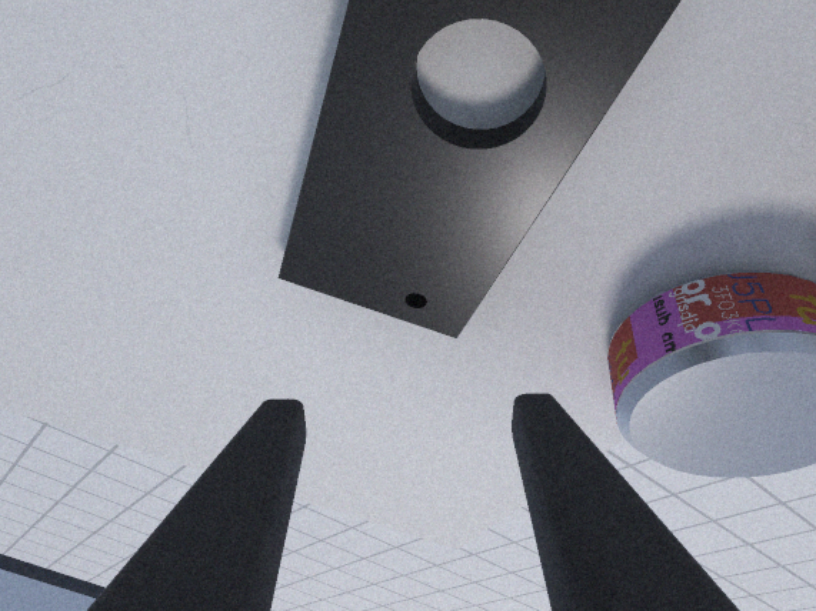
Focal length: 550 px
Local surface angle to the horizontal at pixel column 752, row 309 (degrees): 90
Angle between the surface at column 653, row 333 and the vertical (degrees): 0
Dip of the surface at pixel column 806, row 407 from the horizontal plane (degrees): 0
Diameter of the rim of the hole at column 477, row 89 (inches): 1.4
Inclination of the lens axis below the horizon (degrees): 42
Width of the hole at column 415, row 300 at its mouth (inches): 0.3
